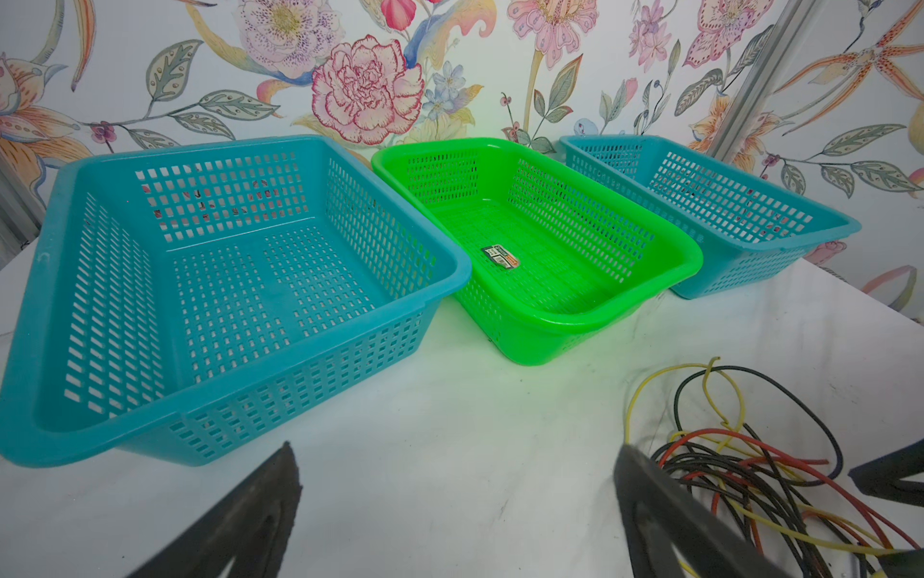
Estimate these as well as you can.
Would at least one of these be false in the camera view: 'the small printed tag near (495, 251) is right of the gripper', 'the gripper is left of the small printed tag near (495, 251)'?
no
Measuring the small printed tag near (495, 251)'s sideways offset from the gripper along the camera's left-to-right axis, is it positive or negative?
positive
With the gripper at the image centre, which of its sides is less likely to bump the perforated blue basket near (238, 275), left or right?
right
